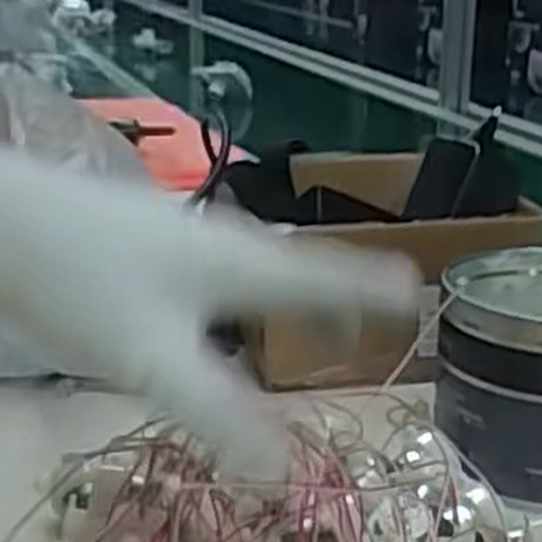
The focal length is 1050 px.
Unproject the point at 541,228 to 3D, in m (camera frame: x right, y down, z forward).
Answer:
(0.167, -0.026, 0.644)

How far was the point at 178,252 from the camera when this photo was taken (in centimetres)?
34.5

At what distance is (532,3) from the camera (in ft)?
6.561

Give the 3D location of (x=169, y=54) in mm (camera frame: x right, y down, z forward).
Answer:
(-218, -472, 2380)

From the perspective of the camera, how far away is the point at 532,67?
1991 mm

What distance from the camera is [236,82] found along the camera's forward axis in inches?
73.72

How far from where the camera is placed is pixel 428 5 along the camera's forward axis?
2.394 m

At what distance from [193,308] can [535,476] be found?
0.243m

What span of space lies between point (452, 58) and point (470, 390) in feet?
5.796

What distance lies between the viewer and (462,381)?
0.517m

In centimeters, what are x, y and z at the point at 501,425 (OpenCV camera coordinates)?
(11.4, 7.7, 51.2)

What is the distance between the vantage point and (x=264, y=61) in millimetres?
2713

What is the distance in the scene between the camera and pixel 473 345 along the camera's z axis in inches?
19.97

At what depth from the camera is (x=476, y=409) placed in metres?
0.518
